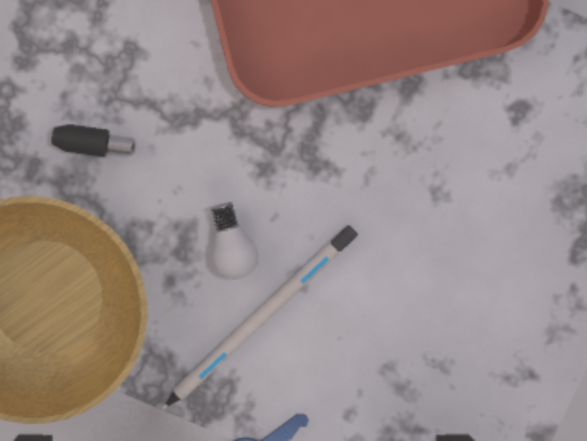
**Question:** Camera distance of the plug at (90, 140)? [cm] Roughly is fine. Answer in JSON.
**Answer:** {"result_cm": 38}

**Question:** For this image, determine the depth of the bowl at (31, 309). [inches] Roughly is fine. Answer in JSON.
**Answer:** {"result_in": 16}

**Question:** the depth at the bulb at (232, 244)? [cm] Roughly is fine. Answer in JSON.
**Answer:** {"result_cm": 39}

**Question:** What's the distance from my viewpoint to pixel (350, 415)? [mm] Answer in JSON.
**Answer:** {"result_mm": 427}

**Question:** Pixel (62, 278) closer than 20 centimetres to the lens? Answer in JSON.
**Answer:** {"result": false}

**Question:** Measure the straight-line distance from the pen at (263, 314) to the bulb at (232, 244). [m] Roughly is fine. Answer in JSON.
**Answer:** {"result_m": 0.04}

